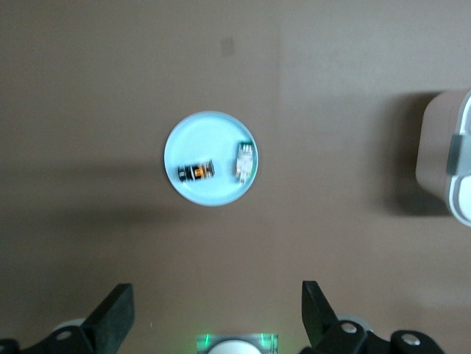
Question: how far sideways is the light blue plate at (204,136) from the tool tip
(Unit: cm) Roughly is fine. Say it as you would aloud.
Answer: Six centimetres left

Question: In the direction the gripper is pointing, how far off is the light blue plate at (204,136) (cm)? Roughly is fine. Say it as you would aloud.
Answer: Forty-one centimetres

